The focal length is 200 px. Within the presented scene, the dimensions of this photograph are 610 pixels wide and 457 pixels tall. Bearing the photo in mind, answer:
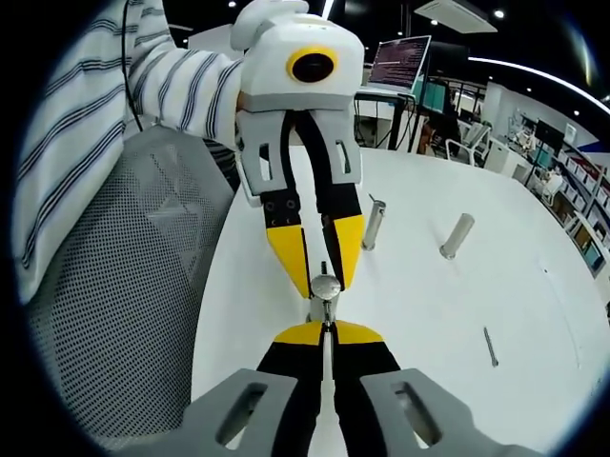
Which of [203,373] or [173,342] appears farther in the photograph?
[173,342]

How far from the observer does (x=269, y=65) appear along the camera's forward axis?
0.077m

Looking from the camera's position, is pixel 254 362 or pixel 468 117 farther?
pixel 468 117

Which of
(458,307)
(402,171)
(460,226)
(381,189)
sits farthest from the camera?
(402,171)

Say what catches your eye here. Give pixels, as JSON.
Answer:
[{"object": "mesh chair", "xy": [144, 276]}]

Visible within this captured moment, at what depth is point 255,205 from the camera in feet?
0.386

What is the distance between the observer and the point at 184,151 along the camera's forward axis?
0.745 ft

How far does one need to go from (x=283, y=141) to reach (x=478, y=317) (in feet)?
0.869

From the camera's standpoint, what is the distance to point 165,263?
17.5cm

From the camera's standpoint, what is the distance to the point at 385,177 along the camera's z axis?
0.386m

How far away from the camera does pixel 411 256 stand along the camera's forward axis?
232mm

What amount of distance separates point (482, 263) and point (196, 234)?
0.406m

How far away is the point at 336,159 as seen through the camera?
5.00 inches

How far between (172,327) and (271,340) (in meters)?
0.112

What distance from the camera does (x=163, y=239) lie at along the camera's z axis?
0.181 metres

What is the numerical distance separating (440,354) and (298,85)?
242 millimetres

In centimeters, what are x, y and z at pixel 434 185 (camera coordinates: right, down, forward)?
(25.9, -10.6, 38.7)

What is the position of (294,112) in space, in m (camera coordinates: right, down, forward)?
(-0.017, -0.087, 0.127)
